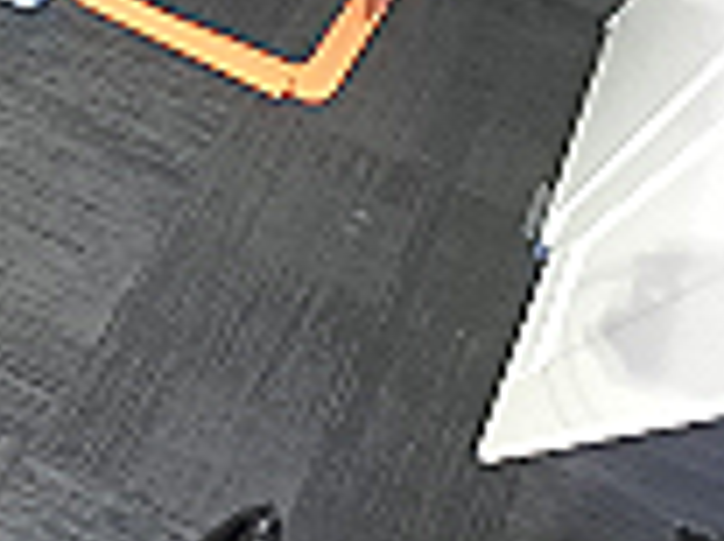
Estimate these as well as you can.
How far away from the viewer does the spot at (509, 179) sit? 1.080 m
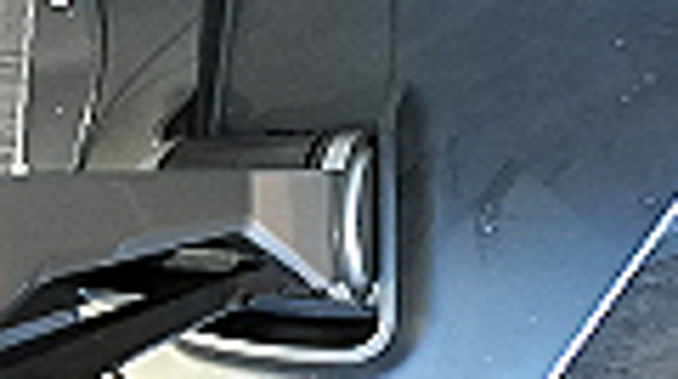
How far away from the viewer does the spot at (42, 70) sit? 0.552 m
